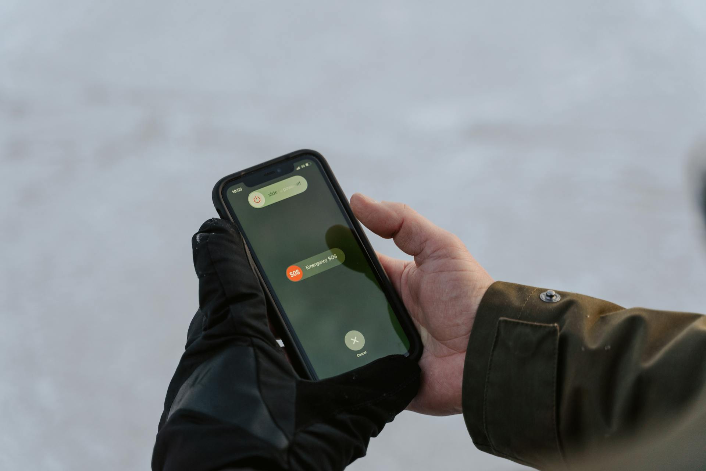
### how far between the smartphone at [316, 266] and point [536, 394]
roughly 162 millimetres

### how far between the black phone case at [366, 244] and point [216, 251]
roughly 106 millimetres

### how far between point [580, 324] and point [352, 295]
roughly 147 millimetres

### Of the two, point [536, 394] and the smartphone at [316, 266], which is closest to the camera?
point [536, 394]

